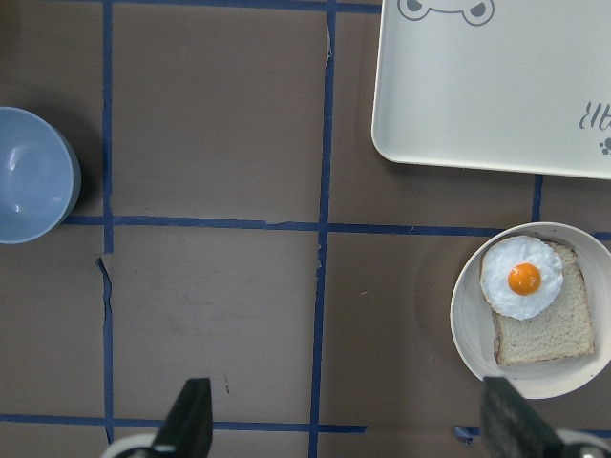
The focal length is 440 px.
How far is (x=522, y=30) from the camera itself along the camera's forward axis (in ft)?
1.572

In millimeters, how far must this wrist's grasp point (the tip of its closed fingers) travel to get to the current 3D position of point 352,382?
377

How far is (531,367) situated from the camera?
510mm

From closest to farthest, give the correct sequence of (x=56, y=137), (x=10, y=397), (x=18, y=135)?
(x=56, y=137) → (x=18, y=135) → (x=10, y=397)

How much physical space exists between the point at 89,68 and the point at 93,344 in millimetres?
310

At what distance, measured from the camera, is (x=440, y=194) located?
49.6 cm

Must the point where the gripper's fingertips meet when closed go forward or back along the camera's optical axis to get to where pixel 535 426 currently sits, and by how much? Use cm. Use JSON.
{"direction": "back", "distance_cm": 4.7}

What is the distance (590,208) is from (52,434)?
0.677 meters

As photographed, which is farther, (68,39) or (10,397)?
(10,397)

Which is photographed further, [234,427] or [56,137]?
[234,427]

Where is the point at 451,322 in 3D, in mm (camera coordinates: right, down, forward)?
(153, 102, 478)

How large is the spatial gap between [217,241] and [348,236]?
0.149 metres

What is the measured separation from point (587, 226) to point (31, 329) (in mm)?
646

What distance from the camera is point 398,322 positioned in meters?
0.509

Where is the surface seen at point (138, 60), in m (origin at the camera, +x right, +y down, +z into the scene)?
(-0.185, -0.182, 0.478)

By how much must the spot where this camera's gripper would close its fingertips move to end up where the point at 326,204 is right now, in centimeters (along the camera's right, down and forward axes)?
(0.6, -8.5, 33.5)

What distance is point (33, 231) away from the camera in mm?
471

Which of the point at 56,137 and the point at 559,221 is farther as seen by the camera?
the point at 559,221

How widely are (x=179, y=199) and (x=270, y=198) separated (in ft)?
0.332

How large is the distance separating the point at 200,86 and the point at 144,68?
0.208ft

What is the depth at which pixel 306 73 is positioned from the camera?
0.482 meters

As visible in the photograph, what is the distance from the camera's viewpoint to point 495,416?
135 millimetres

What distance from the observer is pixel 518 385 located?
19.82 inches

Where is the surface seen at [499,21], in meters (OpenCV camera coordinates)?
(0.206, -0.225, 0.478)

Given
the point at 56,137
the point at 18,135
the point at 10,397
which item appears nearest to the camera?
the point at 56,137

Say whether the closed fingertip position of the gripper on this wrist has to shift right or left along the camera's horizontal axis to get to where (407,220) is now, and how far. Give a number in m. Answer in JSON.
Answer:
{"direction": "right", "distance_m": 0.098}

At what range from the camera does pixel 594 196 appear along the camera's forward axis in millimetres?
499
